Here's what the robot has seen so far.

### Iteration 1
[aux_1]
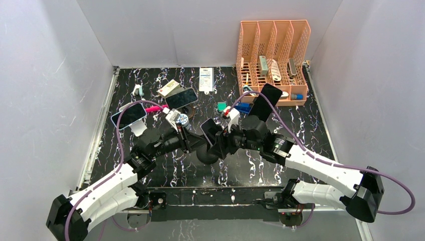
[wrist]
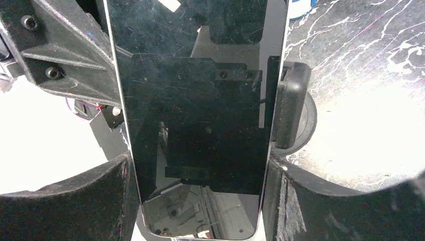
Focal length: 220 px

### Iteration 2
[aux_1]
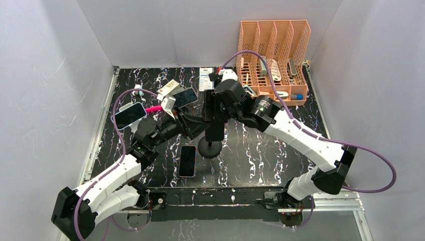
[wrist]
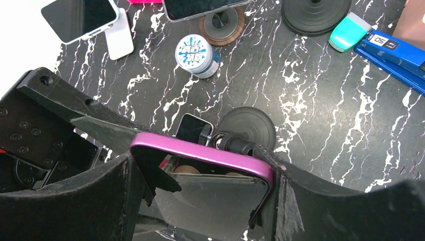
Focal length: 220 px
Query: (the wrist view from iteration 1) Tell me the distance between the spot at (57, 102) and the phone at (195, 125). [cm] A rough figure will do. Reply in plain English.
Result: The distance from the spot at (57, 102) to the phone at (195, 125) is 55 cm.
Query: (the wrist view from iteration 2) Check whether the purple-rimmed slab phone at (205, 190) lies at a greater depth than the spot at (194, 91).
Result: Nope.
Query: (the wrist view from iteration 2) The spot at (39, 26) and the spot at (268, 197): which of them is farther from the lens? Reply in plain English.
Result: Between the spot at (268, 197) and the spot at (39, 26), the one that lies farther from the camera is the spot at (39, 26).
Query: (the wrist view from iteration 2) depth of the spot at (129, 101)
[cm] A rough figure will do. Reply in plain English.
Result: Seen from the camera, the spot at (129, 101) lies at a depth of 50 cm.
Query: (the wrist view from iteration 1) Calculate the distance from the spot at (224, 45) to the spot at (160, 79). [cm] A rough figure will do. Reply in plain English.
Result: A string stretched from the spot at (224, 45) to the spot at (160, 79) would measure 3 cm.
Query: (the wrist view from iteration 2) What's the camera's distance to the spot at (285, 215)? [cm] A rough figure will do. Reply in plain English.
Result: The spot at (285, 215) appears at a camera distance of 9 cm.
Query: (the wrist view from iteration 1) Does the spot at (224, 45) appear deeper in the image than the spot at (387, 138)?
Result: Nope.
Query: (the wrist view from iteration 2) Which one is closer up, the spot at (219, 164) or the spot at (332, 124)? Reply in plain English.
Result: The spot at (219, 164) and the spot at (332, 124) differ in depth, and the closer of them is the spot at (219, 164).
